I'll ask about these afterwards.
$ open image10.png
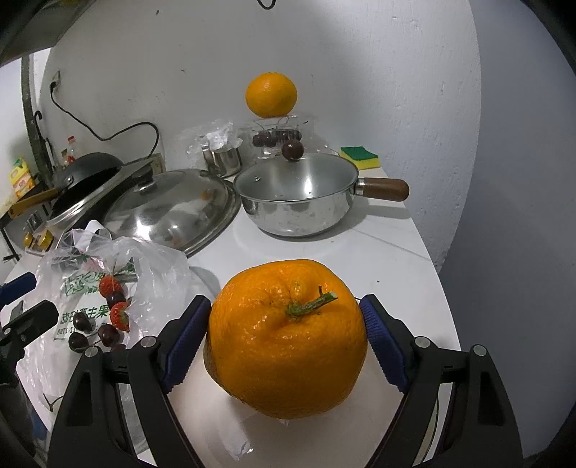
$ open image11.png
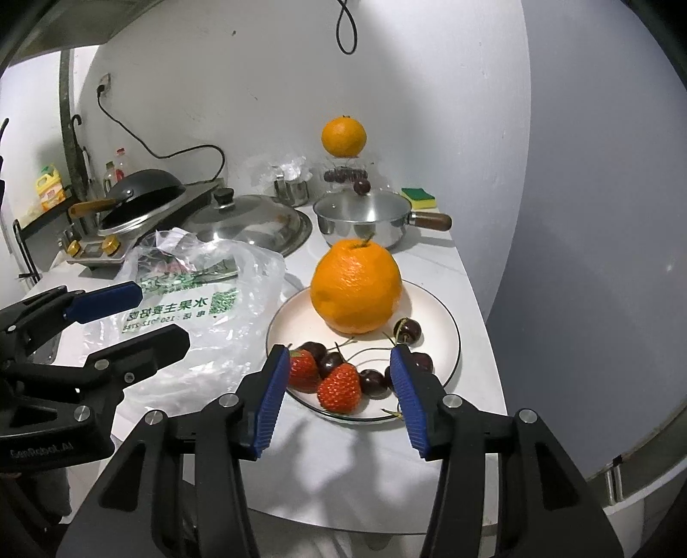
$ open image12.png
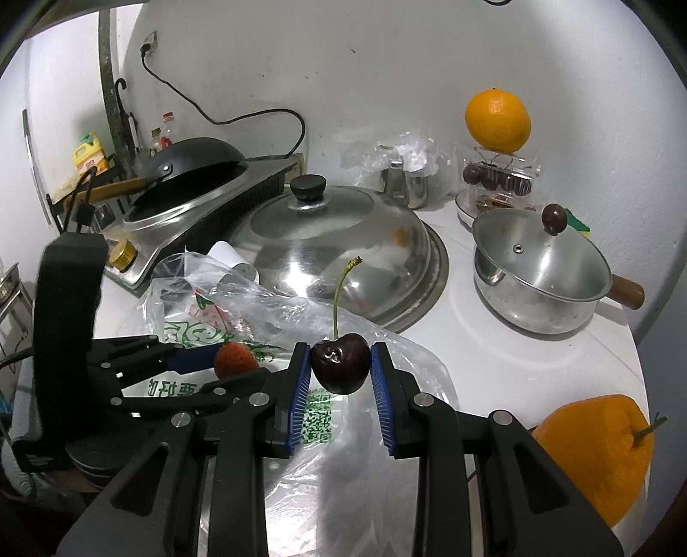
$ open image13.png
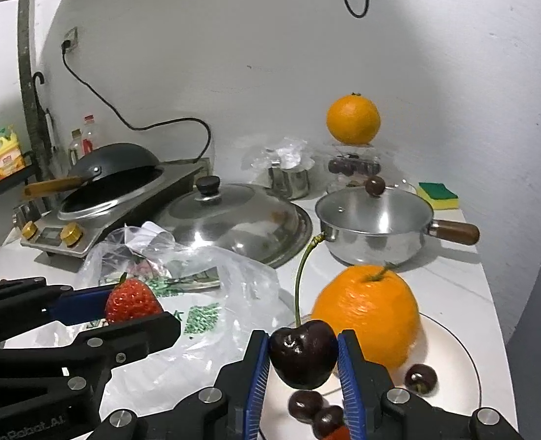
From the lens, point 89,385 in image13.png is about 7.6 cm away.
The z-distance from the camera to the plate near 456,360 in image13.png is 20.1 cm.
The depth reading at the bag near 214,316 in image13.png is 33.8 cm.
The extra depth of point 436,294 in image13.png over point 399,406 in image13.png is 25.4 cm.
